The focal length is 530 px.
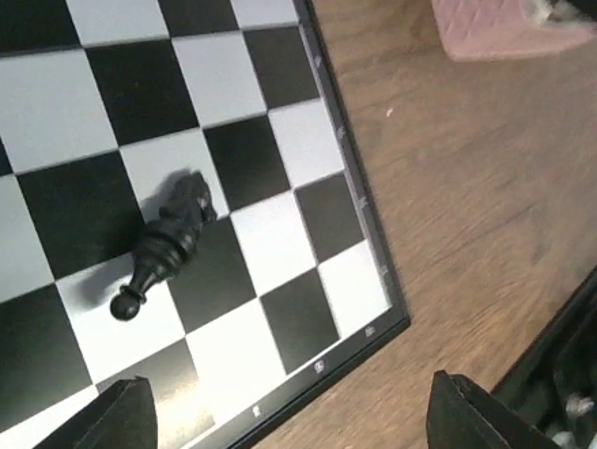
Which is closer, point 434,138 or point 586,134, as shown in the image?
point 434,138

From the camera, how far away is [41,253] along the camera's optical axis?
0.482 feet

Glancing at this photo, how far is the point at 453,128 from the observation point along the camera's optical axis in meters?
0.318

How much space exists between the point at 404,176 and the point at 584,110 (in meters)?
0.258

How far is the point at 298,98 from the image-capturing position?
21.7cm

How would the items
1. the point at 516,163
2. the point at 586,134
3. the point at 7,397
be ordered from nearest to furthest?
the point at 7,397
the point at 516,163
the point at 586,134

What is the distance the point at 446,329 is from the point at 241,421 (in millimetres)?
147

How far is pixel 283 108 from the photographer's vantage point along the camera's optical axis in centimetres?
21.2

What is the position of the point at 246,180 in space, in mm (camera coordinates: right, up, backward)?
(-19, 16, -196)

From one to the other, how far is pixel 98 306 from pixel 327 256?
9.5 cm

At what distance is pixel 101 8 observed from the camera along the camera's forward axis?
0.544 ft

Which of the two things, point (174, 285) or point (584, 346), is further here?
point (584, 346)

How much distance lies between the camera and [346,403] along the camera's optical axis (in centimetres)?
23.7

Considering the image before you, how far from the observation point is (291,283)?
0.670 ft

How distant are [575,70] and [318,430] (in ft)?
1.259

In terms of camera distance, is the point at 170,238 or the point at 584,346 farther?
the point at 584,346

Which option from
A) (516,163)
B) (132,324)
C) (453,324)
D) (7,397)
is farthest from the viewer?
(516,163)

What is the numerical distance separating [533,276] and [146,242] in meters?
0.289

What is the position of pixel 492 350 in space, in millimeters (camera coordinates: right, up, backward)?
(115, -74, -318)

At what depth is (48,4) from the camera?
155 mm

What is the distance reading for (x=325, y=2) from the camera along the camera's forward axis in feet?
0.848

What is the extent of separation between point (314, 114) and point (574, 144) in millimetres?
298

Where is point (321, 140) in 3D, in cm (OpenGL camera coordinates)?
(1.0, 3.5, -22.4)
